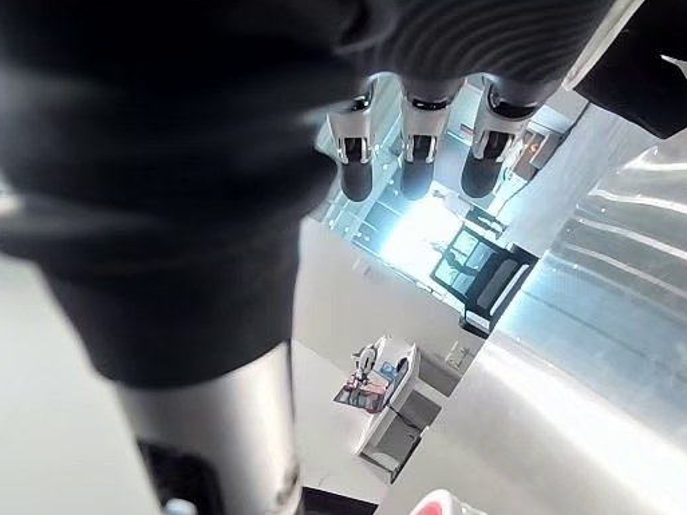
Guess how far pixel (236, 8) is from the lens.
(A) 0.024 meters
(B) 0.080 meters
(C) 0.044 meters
(C) 0.044 meters
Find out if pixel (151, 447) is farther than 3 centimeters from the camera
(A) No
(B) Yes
(B) Yes
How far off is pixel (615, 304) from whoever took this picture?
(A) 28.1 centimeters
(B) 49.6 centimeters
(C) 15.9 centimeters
(A) 28.1 centimeters
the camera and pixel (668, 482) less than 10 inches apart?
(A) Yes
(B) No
(A) Yes
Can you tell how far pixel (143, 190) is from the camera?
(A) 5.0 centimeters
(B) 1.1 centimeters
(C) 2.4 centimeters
(A) 5.0 centimeters
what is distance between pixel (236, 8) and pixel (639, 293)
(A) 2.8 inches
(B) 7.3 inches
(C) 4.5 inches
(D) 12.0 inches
(D) 12.0 inches
